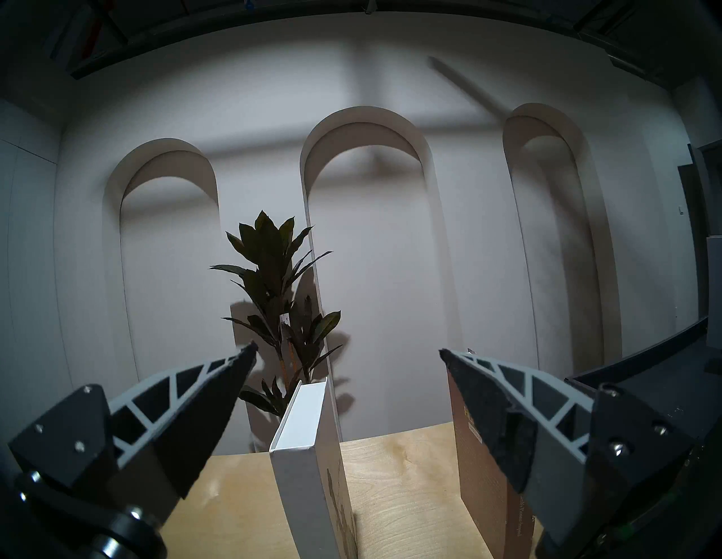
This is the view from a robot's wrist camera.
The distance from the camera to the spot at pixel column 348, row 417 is 1.71 m.
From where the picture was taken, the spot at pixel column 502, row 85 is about 1.65 m away.
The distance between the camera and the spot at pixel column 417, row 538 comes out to 0.35 m.
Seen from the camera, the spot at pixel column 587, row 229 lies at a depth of 1.85 m.
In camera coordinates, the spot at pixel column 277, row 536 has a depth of 0.38 m.
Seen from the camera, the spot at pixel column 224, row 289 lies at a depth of 1.56 m.
